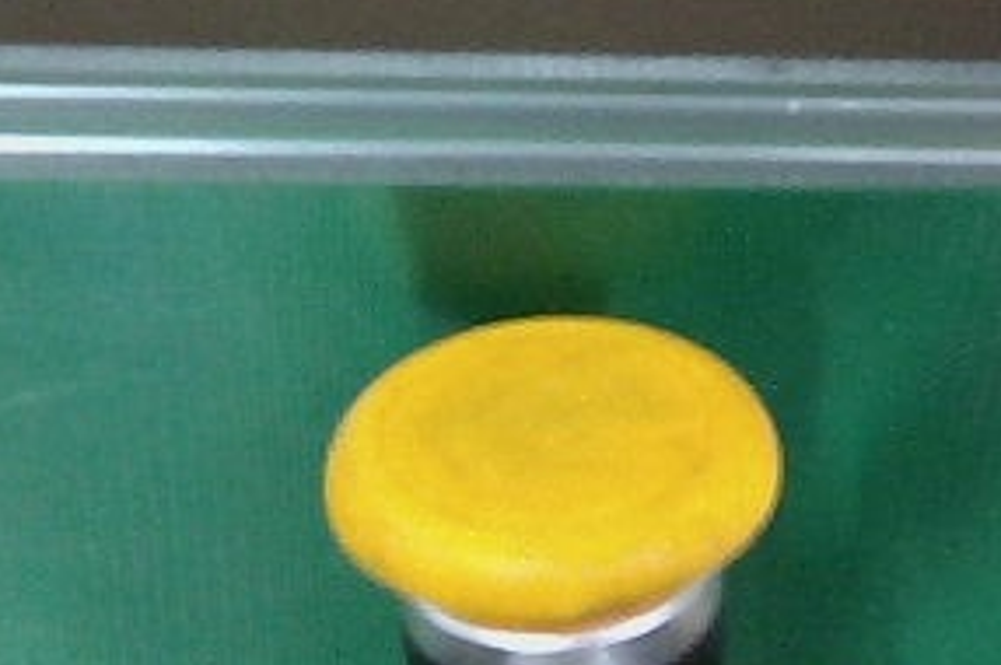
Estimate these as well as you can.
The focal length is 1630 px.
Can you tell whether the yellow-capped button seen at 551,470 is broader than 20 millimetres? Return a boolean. True
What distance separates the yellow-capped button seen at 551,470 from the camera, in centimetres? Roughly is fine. 14
